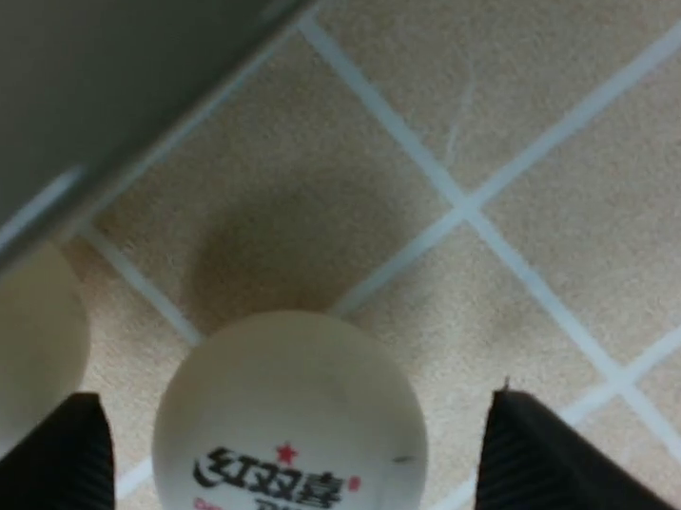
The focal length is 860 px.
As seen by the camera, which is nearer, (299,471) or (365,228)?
(299,471)

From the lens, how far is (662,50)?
0.127 metres

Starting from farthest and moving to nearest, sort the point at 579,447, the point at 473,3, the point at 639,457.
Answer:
the point at 639,457
the point at 473,3
the point at 579,447

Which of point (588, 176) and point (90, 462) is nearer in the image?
point (90, 462)

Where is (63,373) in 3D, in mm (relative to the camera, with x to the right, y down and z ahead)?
(-38, 16, 114)

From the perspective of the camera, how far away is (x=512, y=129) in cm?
13.0

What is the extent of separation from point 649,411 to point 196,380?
0.250ft

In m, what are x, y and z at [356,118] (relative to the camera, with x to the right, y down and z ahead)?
(0.002, -0.021, 0.129)

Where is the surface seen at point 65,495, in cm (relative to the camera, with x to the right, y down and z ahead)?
(-3.0, 2.7, 9.3)

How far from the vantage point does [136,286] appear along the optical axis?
136 millimetres

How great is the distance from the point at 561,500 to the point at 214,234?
0.215ft

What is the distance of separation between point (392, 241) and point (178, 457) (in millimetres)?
48

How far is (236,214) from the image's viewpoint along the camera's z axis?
0.133 m

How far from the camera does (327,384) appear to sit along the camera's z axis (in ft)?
0.356

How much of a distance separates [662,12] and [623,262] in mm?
37

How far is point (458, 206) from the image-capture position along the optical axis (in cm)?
13.3

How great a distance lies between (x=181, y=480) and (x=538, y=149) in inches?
2.78

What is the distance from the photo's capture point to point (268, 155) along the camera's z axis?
0.131 meters

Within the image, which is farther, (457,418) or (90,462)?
(457,418)

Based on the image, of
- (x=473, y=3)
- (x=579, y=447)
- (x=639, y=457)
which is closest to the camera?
(x=579, y=447)

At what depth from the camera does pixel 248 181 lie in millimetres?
132

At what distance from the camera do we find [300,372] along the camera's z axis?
0.109m

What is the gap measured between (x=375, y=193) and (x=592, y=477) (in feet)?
0.179
